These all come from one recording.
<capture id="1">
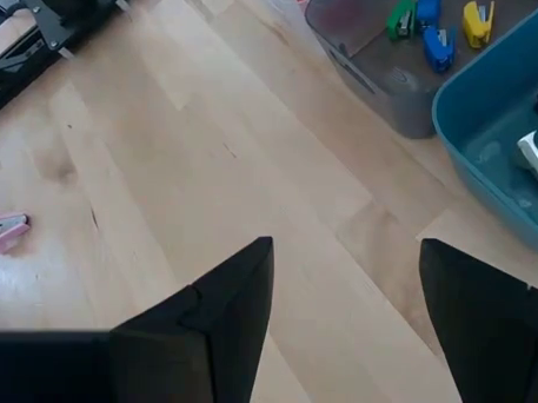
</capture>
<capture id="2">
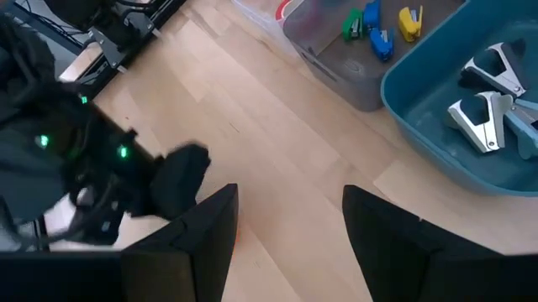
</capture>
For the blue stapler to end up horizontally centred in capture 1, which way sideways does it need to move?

left

